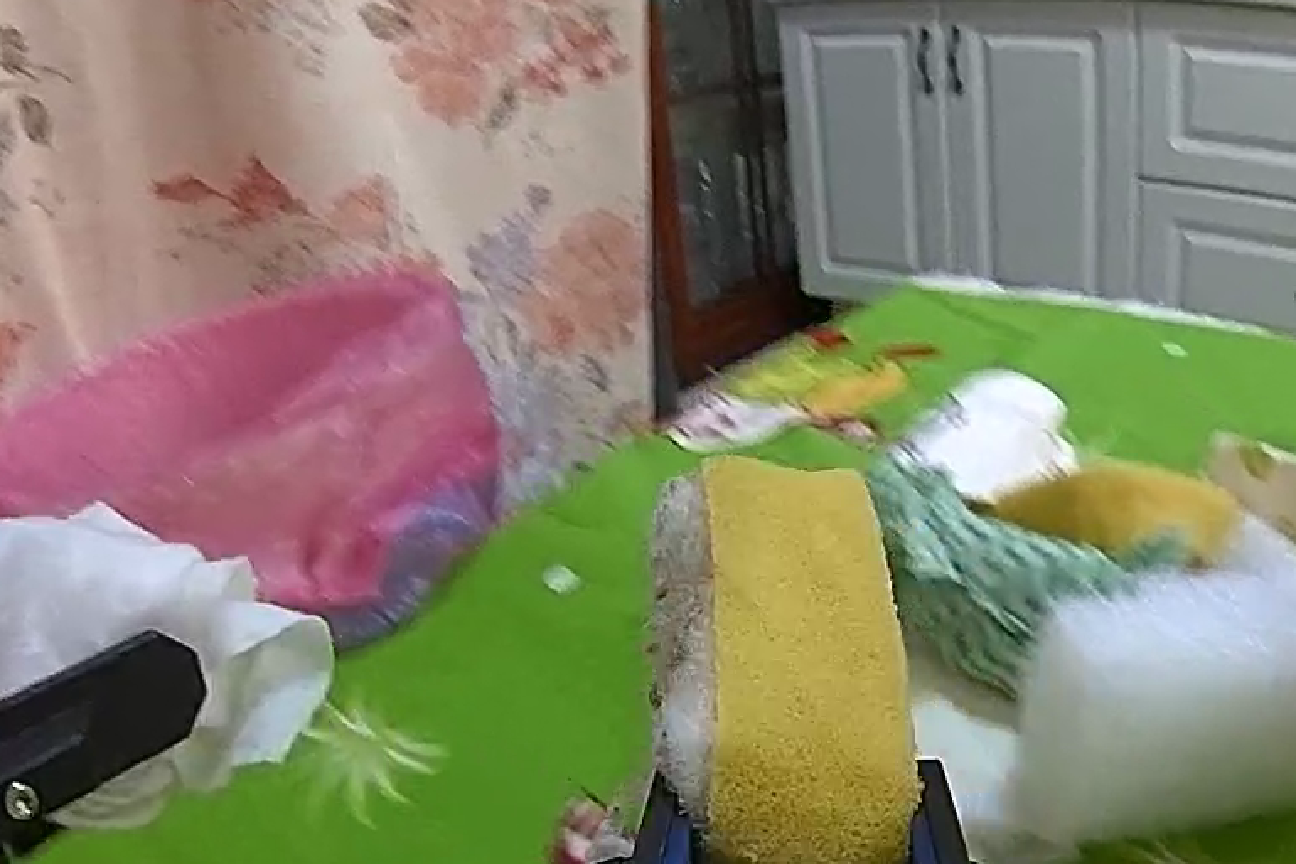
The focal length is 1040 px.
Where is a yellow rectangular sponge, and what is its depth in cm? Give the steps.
Position in the image: (796, 708)
Opposite edges: (652, 737), (909, 715)
Size in the image = √((909 - 652)² + (737 - 715)²) = 258 px
Actual size ≈ 2.9 cm
Depth = focal length · actual size / size in the image = 1040 · 2.9 / 258 = 11.7 cm
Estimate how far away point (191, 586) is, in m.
0.143
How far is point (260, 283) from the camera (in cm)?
56.3
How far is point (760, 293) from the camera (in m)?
2.301
